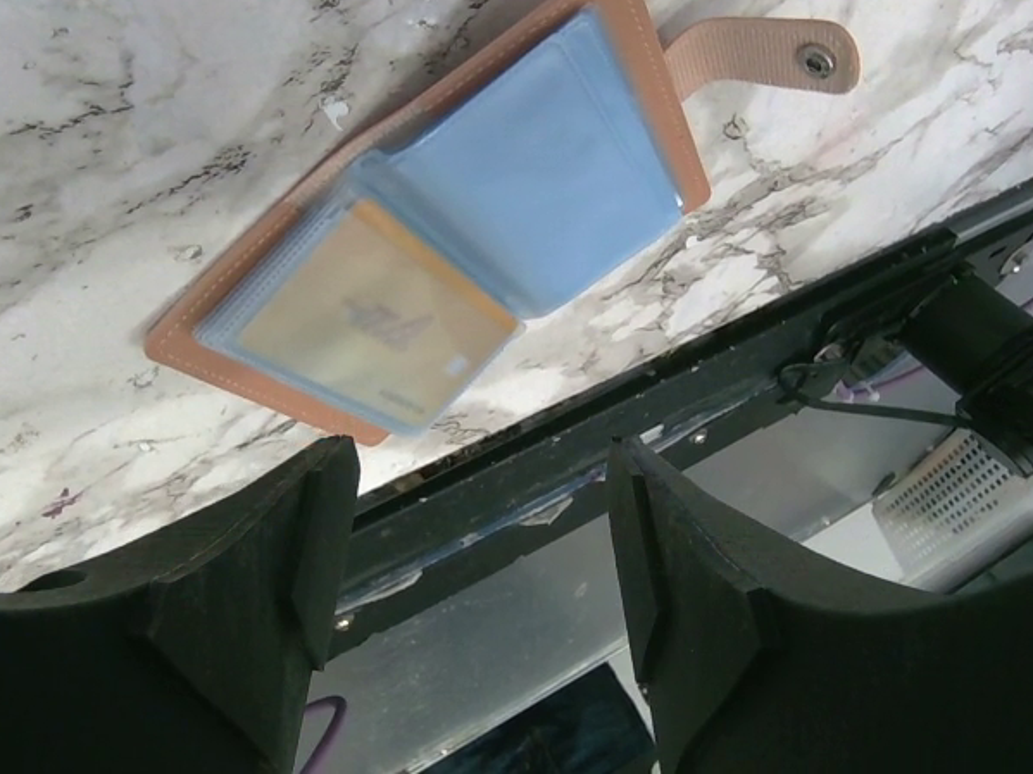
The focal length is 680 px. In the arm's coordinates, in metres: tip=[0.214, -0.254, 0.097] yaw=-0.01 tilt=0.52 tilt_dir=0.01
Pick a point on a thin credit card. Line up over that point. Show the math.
Thin credit card: at (373, 321)
Going straight down, the gripper lands at: (358, 267)
Gap right in the picture ~ 0.001 m
Gap up in the picture ~ -0.021 m
Picture right, in the arm's axes = (cos(yaw), sin(yaw)) = (cos(-0.01), sin(-0.01)) = (1.000, -0.010)
Picture up, in the arm's axes = (-sin(yaw), cos(yaw)) = (0.010, 1.000)
Move = gap right * picture right + gap up * picture up = 0.001 * (1.000, -0.010) + (-0.021) * (0.010, 1.000) = (0.001, -0.021) m
Target = tip + move = (0.214, -0.254) + (0.001, -0.021) = (0.215, -0.275) m
Distance to move = sqrt(0.001**2 + (-0.021)**2) = 0.021 m
Lined up before moving (within 0.02 m)? 0.021 >= 0.02, so no
